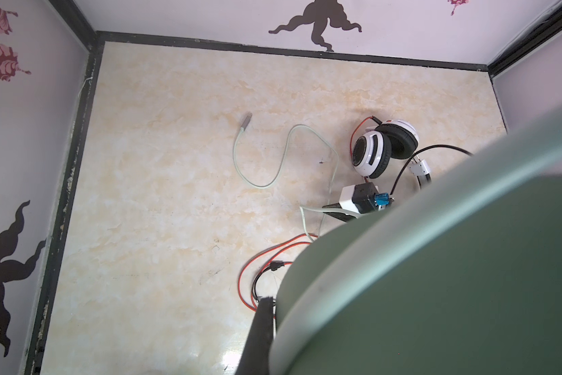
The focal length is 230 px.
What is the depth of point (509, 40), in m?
0.67
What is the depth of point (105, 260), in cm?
44.4
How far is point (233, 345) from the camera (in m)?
0.44
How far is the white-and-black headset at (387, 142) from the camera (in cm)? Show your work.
Actual size ≈ 14.1 cm
Opposite edges: (366, 177), (402, 120)
Size in the image = sqrt((402 - 366)^2 + (177 - 120)^2) = 67 px
Distance from the camera = focal length * actual size / size in the image = 230 * 14.1 / 67 = 48.4 cm
